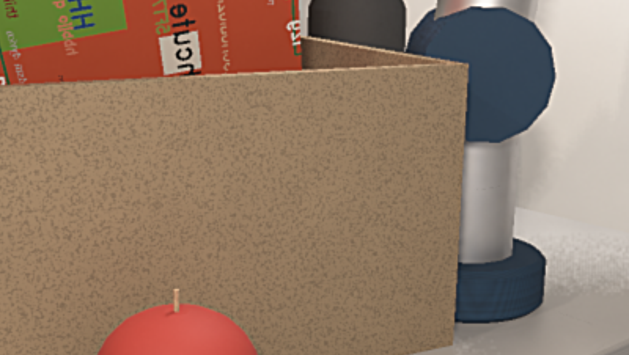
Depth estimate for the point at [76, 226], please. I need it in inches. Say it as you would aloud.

Twenty inches.

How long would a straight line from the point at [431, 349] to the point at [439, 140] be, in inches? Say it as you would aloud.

Five inches.

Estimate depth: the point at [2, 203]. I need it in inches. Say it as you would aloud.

Nineteen inches.

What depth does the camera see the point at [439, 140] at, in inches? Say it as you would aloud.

Twenty-four inches.

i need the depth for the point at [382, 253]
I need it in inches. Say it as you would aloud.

Twenty-four inches.

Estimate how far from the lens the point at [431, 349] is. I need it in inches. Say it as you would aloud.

Twenty-five inches.

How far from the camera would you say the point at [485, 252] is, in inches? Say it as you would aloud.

Twenty-eight inches.

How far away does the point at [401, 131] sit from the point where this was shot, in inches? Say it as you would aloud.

Twenty-four inches.

